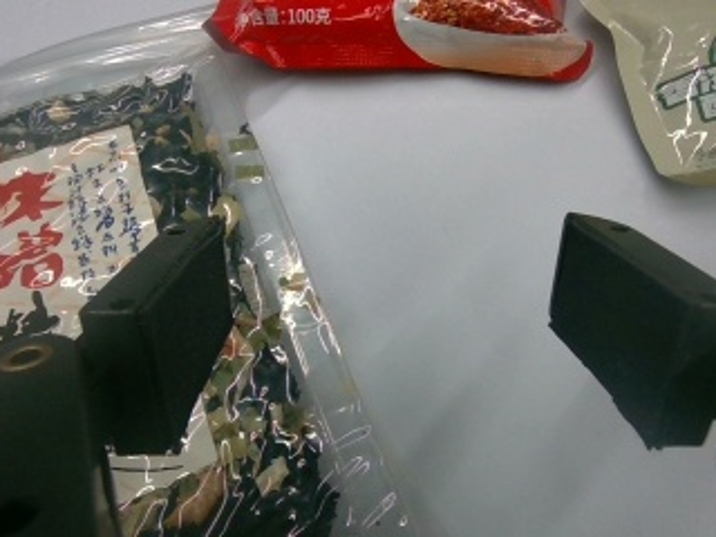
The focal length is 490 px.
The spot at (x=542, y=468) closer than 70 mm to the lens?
No

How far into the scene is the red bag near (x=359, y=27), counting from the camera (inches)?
That's 7.0 in.

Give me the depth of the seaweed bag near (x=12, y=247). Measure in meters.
It's about 0.144 m away.

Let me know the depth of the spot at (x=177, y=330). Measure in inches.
Estimated at 3.3 in.

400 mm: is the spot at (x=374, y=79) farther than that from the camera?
No

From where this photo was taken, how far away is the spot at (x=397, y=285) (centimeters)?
About 14.9 cm from the camera.

